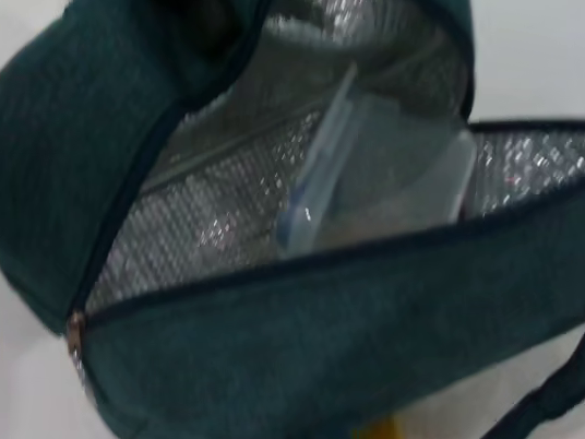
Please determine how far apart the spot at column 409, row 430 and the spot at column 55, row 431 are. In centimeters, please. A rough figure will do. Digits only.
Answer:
20
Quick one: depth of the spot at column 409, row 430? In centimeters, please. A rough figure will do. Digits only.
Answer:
36
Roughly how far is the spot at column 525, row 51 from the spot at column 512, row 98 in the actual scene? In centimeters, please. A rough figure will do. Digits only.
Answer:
5
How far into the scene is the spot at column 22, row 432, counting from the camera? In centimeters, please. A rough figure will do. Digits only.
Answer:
38
